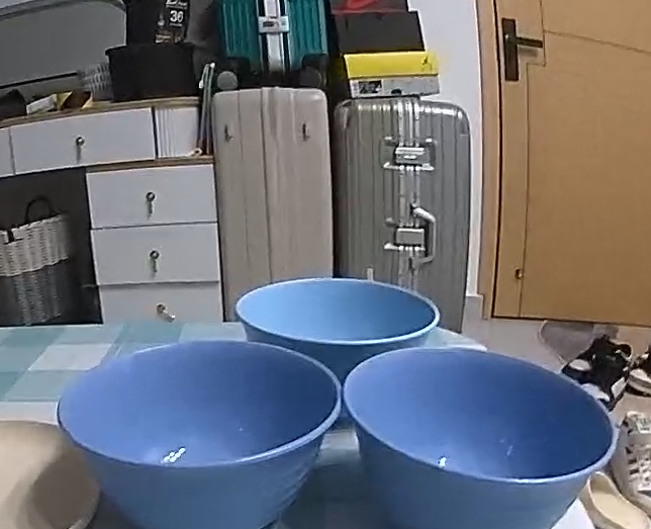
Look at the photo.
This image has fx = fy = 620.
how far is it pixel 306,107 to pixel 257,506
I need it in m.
Just about 1.37 metres.

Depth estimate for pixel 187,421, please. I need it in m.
0.42 metres, roughly.

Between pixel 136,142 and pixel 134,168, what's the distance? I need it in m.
~0.07 metres

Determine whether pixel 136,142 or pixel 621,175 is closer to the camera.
Pixel 136,142 is closer.

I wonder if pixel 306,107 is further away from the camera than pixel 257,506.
yes

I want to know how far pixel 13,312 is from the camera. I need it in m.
I'd estimate 1.67 metres.

